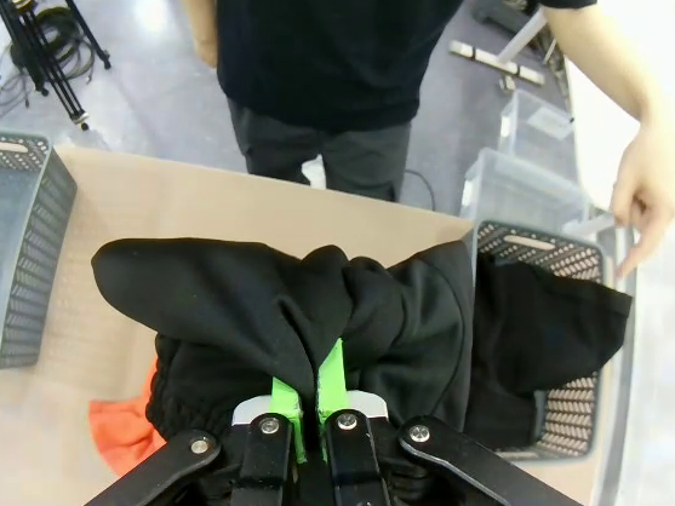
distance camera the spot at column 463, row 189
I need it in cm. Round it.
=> about 171 centimeters
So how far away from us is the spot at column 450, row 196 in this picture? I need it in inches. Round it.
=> about 66 inches
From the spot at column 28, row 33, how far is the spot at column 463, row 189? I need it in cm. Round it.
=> about 170 centimeters
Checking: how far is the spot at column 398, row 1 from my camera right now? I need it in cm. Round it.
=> about 43 centimeters
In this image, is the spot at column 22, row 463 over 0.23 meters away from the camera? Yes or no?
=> yes
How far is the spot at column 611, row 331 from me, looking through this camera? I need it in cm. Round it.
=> about 50 centimeters
